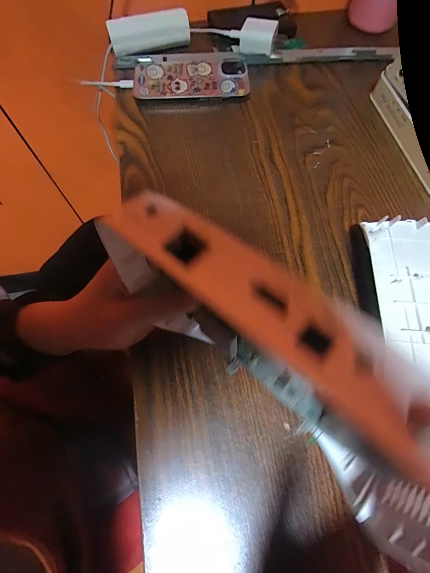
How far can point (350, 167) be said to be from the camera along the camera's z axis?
0.980 feet

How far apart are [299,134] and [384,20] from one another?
228mm

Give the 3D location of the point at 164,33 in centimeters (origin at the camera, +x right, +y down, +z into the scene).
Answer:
(-6.1, -30.4, 33.1)

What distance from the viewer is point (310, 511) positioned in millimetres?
189

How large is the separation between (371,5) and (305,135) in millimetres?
211

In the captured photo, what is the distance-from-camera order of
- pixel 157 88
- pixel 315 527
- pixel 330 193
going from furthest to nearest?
pixel 157 88, pixel 330 193, pixel 315 527

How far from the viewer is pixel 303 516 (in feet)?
0.618

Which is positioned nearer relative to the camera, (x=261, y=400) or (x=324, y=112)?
(x=261, y=400)

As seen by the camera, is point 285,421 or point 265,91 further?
point 265,91

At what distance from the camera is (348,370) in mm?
78

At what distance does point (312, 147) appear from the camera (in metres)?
0.309

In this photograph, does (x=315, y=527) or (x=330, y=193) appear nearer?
(x=315, y=527)

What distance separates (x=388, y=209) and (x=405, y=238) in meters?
0.040

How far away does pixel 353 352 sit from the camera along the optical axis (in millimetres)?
79

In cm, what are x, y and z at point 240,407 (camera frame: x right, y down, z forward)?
(2.0, 9.4, 21.3)

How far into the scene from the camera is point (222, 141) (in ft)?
1.017

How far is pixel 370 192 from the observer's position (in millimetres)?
289

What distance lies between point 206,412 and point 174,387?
1.21 inches

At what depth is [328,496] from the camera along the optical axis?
7.56 inches

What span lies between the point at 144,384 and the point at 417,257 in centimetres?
26.9

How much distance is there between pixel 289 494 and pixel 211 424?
70 millimetres

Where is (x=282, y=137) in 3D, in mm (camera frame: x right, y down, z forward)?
(77, -170, 315)

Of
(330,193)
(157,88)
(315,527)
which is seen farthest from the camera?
(157,88)
